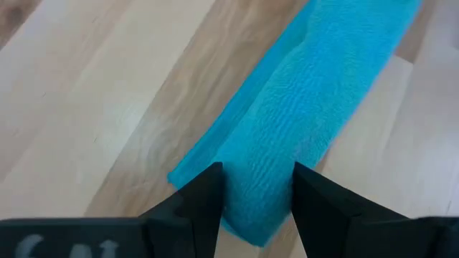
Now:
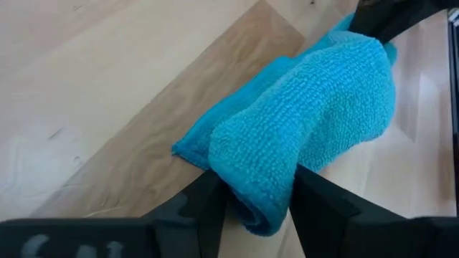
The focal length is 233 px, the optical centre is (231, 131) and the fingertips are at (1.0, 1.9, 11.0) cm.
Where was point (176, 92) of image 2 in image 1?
[173, 84]
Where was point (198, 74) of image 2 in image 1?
[191, 61]
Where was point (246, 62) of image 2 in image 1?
[239, 30]
